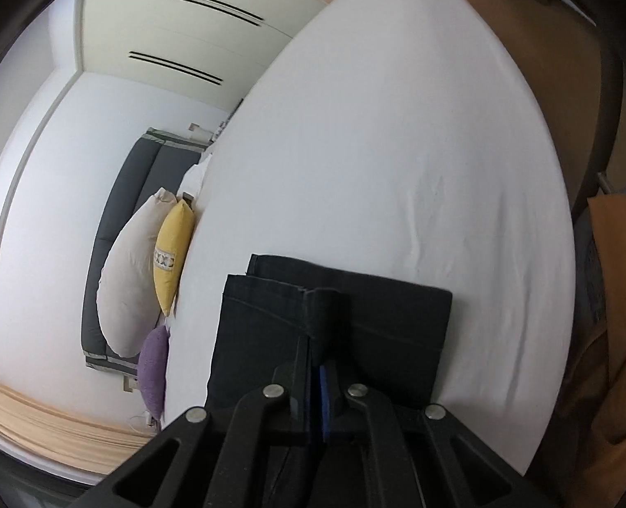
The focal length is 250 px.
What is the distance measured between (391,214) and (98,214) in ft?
6.48

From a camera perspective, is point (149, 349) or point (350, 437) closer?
point (350, 437)

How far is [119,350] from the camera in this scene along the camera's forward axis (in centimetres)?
102.9

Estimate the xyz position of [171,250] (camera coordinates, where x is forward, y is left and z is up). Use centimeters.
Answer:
(76.6, 47.1, 1.7)

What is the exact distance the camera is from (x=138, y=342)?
3.517ft

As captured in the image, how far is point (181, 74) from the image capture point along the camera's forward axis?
1481mm

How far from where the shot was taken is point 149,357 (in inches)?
31.20

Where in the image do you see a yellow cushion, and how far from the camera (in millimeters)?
(172, 254), 765 millimeters

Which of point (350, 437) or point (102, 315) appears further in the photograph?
point (102, 315)

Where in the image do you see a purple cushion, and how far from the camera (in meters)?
(153, 368), 0.764 meters

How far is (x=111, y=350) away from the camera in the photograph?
51.55 inches

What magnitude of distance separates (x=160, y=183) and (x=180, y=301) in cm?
124.6

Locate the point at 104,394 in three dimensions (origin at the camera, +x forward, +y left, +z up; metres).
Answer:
(1.256, 1.633, -1.061)

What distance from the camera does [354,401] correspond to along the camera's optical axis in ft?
0.23

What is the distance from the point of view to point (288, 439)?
6.0 cm

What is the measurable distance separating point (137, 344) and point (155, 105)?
1787mm

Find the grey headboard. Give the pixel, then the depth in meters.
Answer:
[122, 205], 1.373 meters

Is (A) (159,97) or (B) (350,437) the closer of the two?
(B) (350,437)

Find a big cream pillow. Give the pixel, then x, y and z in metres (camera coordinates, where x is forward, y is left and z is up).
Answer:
(126, 287), at (0.972, 0.880, -0.144)

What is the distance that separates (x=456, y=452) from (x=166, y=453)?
81 mm

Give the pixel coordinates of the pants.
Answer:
(332, 320)

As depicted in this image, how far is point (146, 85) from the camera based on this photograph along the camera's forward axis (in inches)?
56.69
